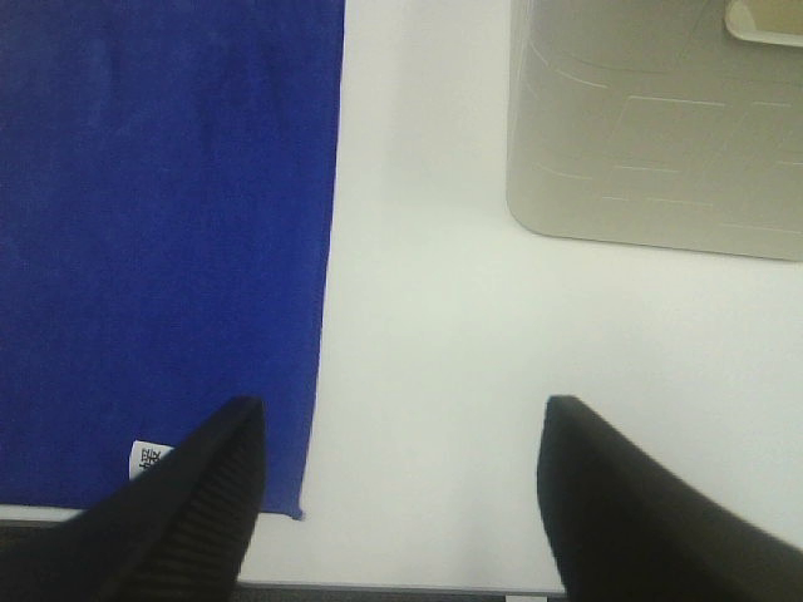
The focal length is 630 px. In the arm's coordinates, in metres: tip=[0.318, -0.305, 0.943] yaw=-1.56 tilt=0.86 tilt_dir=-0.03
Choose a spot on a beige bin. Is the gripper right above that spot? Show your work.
Beige bin: pixel (656, 116)
Where the gripper would land: (371, 552)
Error right in the image ≈ 0.133 m
Error up in the image ≈ 0.190 m
Image right, in the arm's axes = (cos(yaw), sin(yaw)) = (cos(-1.56), sin(-1.56)) = (0.011, -1.000)
Image up, in the arm's axes = (-sin(yaw), cos(yaw)) = (1.000, 0.011)
Move = error right × image right + error up × image up = 0.133 × (0.011, -1.000) + 0.190 × (1.000, 0.011) = (0.191, -0.131) m
New position = tip + move = (0.318, -0.305) + (0.191, -0.131) = (0.509, -0.436) m
Distance to move = √(0.191² + (-0.131)²) = 0.232 m
Lined up (within 0.02 m)? 0.232 ≥ 0.02, so no
